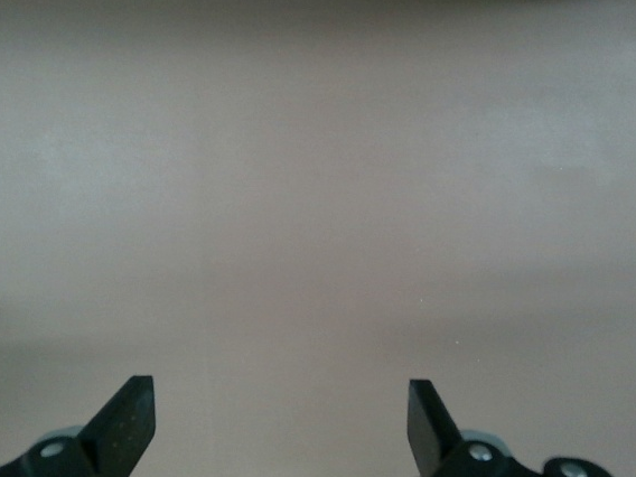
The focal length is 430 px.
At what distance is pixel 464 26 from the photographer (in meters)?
0.570

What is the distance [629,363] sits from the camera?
2.030 ft

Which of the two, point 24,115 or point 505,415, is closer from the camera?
point 24,115

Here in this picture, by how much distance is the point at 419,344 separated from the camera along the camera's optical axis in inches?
23.91

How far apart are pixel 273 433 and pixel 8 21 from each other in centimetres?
65.8

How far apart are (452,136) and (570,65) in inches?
7.31

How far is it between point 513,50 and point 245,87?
36.2 centimetres

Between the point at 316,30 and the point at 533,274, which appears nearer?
the point at 316,30

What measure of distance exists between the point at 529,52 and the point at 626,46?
0.133 m

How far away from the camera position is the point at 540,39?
0.575 metres

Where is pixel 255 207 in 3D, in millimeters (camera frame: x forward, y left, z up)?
(583, 84, 42)

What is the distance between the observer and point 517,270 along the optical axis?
60.2 centimetres

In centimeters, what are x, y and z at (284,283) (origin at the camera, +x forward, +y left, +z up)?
(59.4, 4.5, -6.2)

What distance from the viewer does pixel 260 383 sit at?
0.606 meters

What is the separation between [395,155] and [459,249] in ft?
0.512

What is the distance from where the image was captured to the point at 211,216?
58.3 cm

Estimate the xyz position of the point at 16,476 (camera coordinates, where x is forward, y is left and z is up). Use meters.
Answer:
(0.100, 0.070, -0.055)

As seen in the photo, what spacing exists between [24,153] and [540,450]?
0.828 m

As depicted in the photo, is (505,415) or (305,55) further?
(505,415)

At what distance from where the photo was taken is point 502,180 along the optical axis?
590 mm

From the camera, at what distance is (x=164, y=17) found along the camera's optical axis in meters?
0.557
